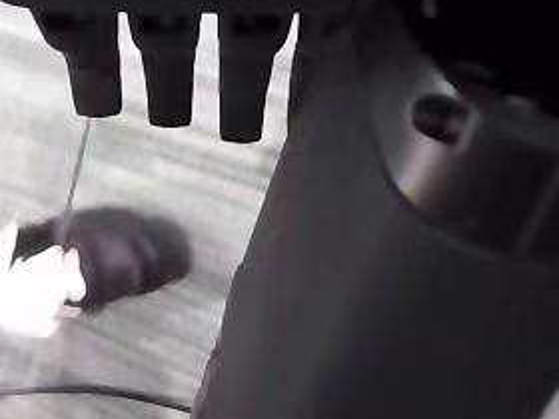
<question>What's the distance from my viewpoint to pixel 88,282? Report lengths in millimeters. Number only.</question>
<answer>584</answer>
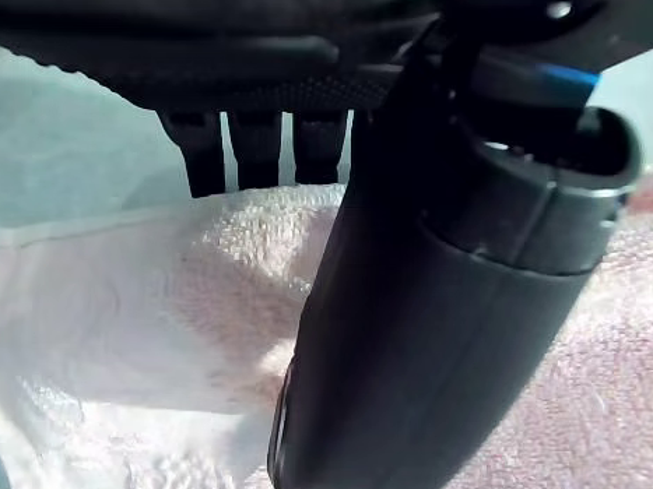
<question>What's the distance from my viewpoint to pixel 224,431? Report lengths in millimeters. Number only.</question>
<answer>139</answer>
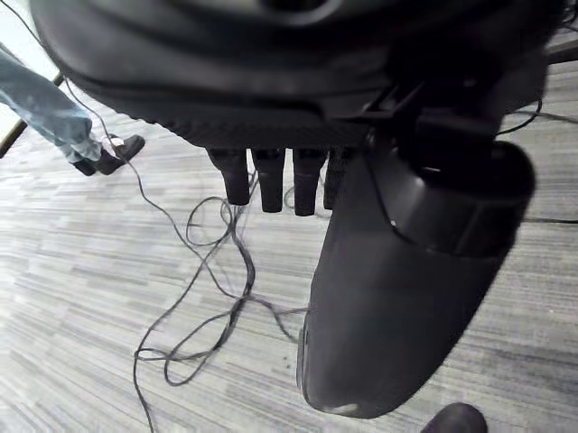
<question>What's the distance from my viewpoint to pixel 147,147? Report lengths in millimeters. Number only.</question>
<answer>1306</answer>
